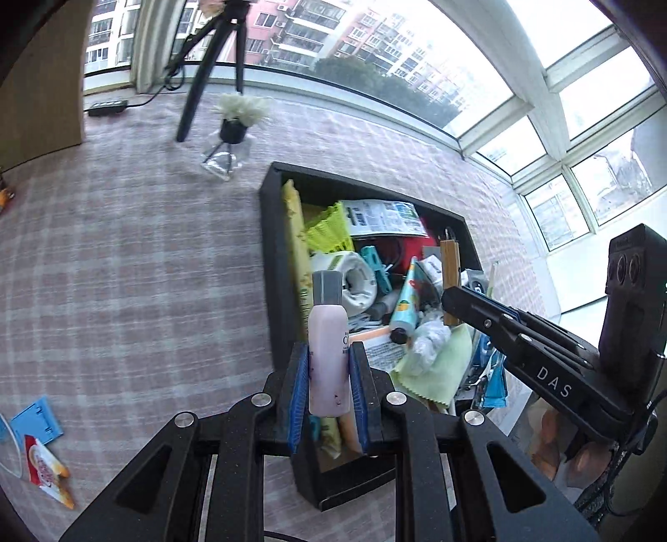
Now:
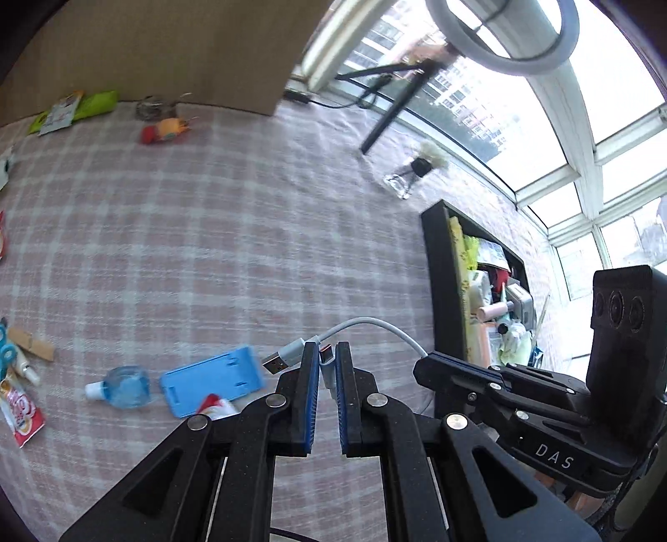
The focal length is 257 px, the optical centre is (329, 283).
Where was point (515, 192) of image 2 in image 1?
[457, 138]
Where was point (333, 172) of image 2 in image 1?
[127, 181]
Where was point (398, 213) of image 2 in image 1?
[214, 200]
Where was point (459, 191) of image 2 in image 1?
[352, 146]
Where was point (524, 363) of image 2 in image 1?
[453, 380]
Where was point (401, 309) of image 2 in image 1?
[204, 336]
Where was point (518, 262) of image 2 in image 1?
[454, 219]
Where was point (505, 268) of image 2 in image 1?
[419, 234]
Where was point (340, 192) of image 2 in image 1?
[129, 203]
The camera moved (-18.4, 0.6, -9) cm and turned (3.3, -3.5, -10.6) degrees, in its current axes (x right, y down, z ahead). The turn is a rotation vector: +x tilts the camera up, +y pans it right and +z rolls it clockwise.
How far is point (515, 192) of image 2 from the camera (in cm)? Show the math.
Same point in image 1: (457, 138)
Lens distortion: too large to triangulate
Depth by eye ≈ 77.2 cm
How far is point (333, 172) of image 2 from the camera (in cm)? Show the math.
Same point in image 1: (127, 181)
Lens distortion: too large to triangulate
Depth by eye ≈ 30.1 cm
